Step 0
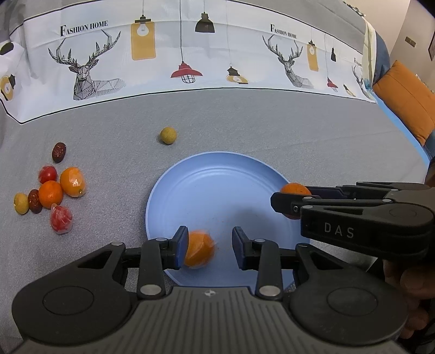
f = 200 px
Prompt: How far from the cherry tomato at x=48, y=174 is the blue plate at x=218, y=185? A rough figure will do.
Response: 10 inches

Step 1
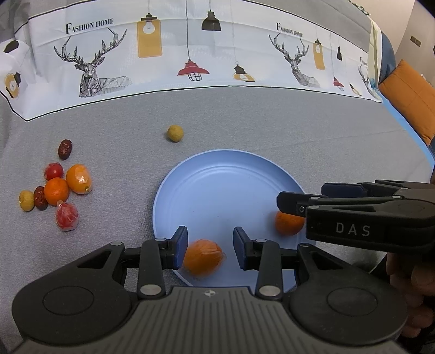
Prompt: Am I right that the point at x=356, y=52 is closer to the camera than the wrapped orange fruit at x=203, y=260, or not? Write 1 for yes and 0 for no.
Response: 0

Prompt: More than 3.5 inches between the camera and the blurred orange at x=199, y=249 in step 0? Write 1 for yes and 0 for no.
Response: 1

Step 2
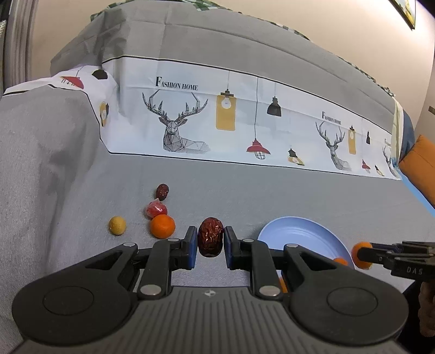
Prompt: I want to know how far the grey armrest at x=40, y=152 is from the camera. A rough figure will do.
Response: 7 inches

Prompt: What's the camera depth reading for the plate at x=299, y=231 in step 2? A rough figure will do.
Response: 14 inches

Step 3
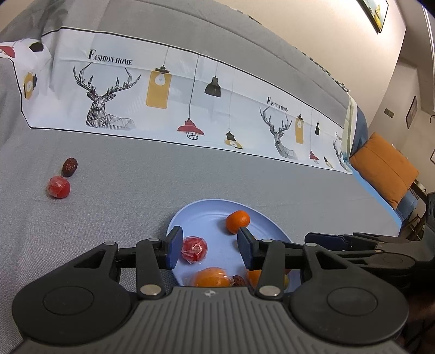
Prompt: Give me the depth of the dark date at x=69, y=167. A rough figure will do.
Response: 10 inches

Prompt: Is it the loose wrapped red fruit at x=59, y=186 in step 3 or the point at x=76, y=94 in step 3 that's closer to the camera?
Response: the loose wrapped red fruit at x=59, y=186 in step 3

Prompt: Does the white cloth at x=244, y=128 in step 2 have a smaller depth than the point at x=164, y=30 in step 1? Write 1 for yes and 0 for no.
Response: 0

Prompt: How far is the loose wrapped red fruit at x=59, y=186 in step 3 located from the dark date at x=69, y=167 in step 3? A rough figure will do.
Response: 2 inches

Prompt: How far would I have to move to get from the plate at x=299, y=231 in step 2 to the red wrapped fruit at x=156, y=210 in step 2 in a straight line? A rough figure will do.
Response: 10 inches

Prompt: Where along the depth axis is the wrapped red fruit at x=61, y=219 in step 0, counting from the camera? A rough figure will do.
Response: 7 inches

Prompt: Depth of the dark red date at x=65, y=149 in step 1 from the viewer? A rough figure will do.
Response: 10 inches

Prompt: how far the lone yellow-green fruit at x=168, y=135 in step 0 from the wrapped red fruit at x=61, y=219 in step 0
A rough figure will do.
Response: 8 inches

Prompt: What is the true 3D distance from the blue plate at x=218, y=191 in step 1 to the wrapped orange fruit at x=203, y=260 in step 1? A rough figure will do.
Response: 4 inches

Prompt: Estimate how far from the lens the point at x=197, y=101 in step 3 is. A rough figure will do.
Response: 22 inches

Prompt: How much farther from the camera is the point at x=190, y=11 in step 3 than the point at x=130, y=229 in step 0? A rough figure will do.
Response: 9 inches

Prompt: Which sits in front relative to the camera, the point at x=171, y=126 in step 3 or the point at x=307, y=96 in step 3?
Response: the point at x=171, y=126 in step 3

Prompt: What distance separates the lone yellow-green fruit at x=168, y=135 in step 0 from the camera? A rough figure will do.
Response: 12 inches

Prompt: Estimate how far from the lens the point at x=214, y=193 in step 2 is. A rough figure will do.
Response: 16 inches

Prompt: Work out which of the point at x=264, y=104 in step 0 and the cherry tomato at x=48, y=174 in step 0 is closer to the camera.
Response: the cherry tomato at x=48, y=174 in step 0

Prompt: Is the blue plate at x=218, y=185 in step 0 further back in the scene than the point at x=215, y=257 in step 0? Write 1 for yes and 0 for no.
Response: 1

